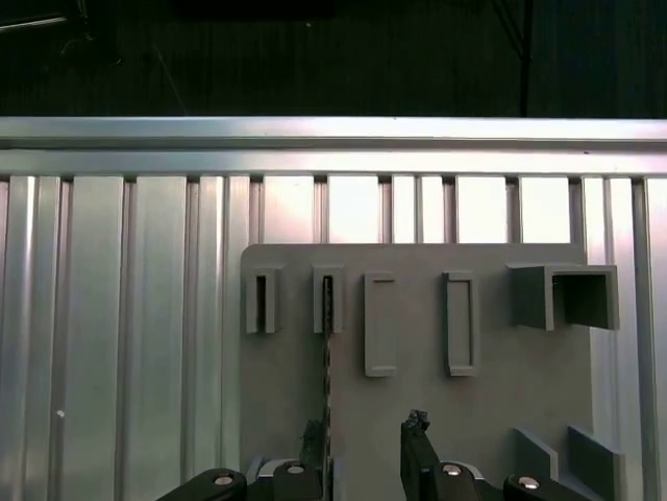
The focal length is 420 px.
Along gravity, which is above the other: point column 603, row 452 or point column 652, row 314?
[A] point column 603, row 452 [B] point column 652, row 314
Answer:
[A]
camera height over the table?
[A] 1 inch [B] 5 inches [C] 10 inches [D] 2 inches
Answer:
[C]
